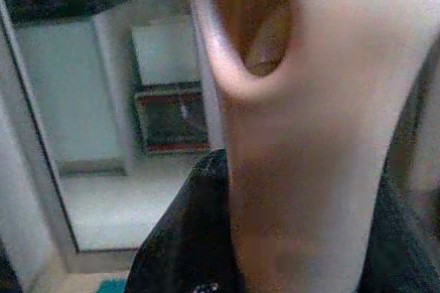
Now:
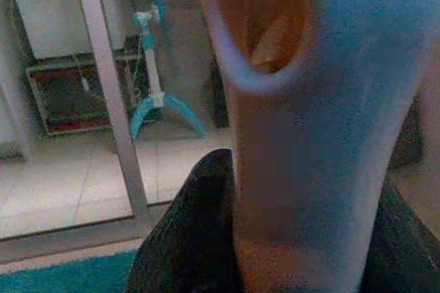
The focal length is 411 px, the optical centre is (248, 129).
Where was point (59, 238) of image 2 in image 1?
hidden
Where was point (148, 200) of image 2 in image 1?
hidden
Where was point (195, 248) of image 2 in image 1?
on the gripper
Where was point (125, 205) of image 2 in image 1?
hidden
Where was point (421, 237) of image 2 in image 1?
on the gripper
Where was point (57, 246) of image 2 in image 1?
hidden
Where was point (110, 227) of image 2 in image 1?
hidden
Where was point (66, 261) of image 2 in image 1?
hidden
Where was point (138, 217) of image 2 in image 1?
hidden
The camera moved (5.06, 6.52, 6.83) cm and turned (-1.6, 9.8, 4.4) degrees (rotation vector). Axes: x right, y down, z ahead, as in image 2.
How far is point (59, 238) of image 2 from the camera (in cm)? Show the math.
In image 1: hidden, so can't triangulate
Depth ≈ 94.4 cm
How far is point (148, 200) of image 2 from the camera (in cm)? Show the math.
In image 1: hidden, so can't triangulate
Depth ≈ 98.2 cm
